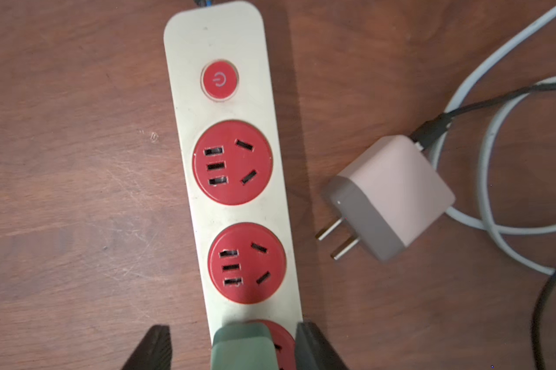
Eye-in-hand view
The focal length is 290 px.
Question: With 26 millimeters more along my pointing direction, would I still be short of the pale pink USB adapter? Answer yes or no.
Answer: Yes.

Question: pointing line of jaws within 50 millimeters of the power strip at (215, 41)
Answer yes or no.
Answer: No.

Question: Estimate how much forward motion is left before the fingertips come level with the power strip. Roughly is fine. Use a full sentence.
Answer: The axial distance from the jaws to the power strip is 73 millimeters.

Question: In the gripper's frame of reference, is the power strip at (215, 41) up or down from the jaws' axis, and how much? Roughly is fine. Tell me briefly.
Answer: You'd move 80 millimeters up.

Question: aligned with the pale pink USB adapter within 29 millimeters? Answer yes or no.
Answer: No.

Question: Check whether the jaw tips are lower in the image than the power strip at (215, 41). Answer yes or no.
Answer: Yes.

